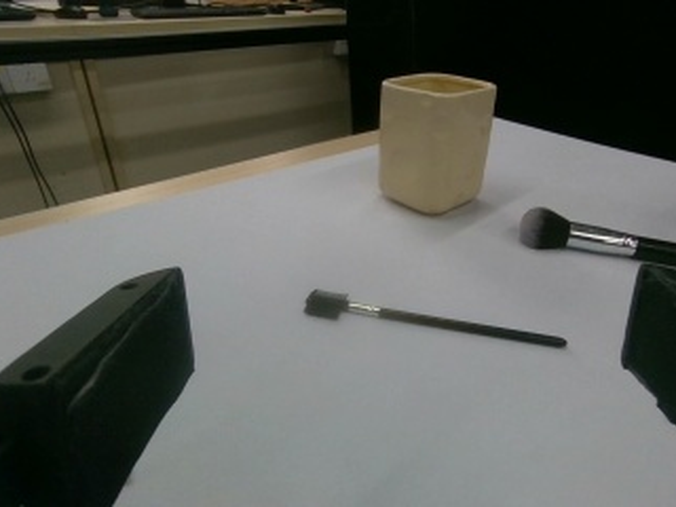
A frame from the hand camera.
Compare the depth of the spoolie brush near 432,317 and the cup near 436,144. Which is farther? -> The cup
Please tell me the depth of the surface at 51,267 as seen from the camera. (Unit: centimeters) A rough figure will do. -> 35 centimeters
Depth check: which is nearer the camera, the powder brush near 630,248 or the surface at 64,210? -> The powder brush near 630,248
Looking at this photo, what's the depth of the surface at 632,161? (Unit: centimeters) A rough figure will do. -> 53 centimeters
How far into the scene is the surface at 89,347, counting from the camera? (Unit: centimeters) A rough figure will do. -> 7 centimeters
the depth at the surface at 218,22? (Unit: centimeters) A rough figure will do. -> 122 centimeters
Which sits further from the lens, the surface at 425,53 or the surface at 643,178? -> The surface at 425,53
